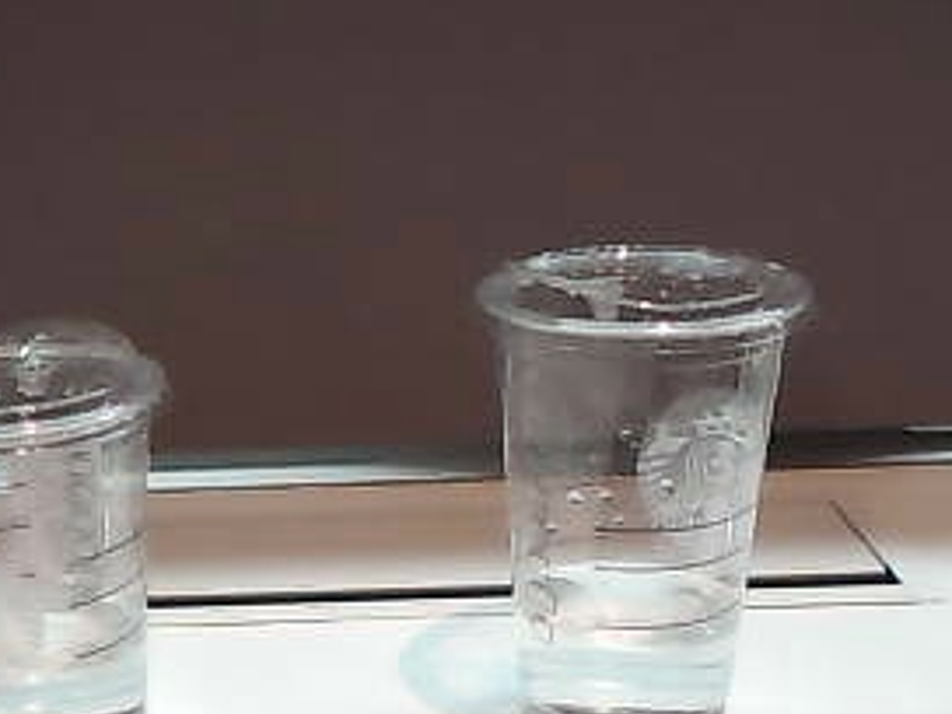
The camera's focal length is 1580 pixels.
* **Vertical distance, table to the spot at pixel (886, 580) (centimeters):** 0.0
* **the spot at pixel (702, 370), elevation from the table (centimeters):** 13.1
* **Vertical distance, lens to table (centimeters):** 25.2
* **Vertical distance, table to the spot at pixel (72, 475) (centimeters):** 10.4
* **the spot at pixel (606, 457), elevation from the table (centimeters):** 10.5
